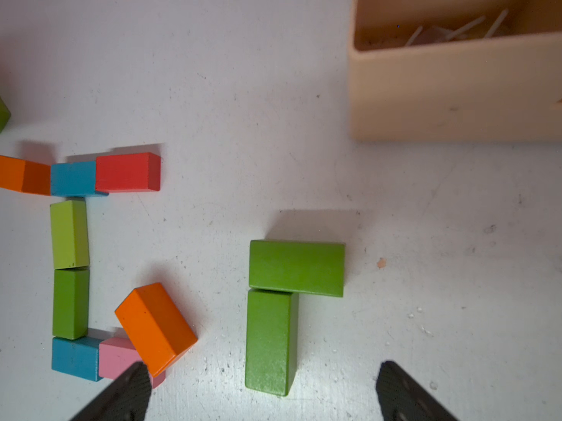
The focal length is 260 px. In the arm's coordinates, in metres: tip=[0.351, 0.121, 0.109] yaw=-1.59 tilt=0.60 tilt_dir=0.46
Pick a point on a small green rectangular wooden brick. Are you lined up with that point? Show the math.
Small green rectangular wooden brick: at (287, 266)
Spot straight below the gripper: (308, 311)
Error right in the picture ~ -0.009 m
Error up in the picture ~ 0.032 m
Picture right, in the arm's axes = (cos(yaw), sin(yaw)) = (cos(-1.59), sin(-1.59)) = (-0.019, -1.000)
Picture up, in the arm's axes = (-sin(yaw), cos(yaw)) = (1.000, -0.019)
Move = error right * picture right + error up * picture up = -0.009 * (-0.019, -1.000) + 0.032 * (1.000, -0.019) = (0.032, 0.008) m
Goal = tip + move = (0.351, 0.121) + (0.032, 0.008) = (0.383, 0.129) m
Length of the move = sqrt(0.032**2 + 0.008**2) = 0.033 m
Lined up (within 0.02 m)? 0.033 >= 0.02, so no
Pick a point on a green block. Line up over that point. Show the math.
Green block: at (272, 307)
Spot straight below the gripper: (308, 311)
Error right in the picture ~ -0.019 m
Error up in the picture ~ 0.008 m
Picture right, in the arm's axes = (cos(yaw), sin(yaw)) = (cos(-1.59), sin(-1.59)) = (-0.019, -1.000)
Picture up, in the arm's axes = (-sin(yaw), cos(yaw)) = (1.000, -0.019)
Move = error right * picture right + error up * picture up = -0.019 * (-0.019, -1.000) + 0.008 * (1.000, -0.019) = (0.008, 0.019) m
Goal = tip + move = (0.351, 0.121) + (0.008, 0.019) = (0.359, 0.140) m
Length of the move = sqrt(0.008**2 + 0.019**2) = 0.021 m
Lined up before moving (within 0.02 m)? 0.021 >= 0.02, so no
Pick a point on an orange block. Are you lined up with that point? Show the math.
Orange block: at (157, 329)
Spot straight below the gripper: (308, 311)
Error right in the picture ~ -0.110 m
Error up in the picture ~ -0.015 m
Picture right, in the arm's axes = (cos(yaw), sin(yaw)) = (cos(-1.59), sin(-1.59)) = (-0.019, -1.000)
Picture up, in the arm's axes = (-sin(yaw), cos(yaw)) = (1.000, -0.019)
Move = error right * picture right + error up * picture up = -0.110 * (-0.019, -1.000) + (-0.015) * (1.000, -0.019) = (-0.013, 0.110) m
Goal = tip + move = (0.351, 0.121) + (-0.013, 0.110) = (0.338, 0.231) m
Length of the move = sqrt((-0.013)**2 + 0.110**2) = 0.111 m
Lined up (within 0.02 m)? 0.111 >= 0.02, so no
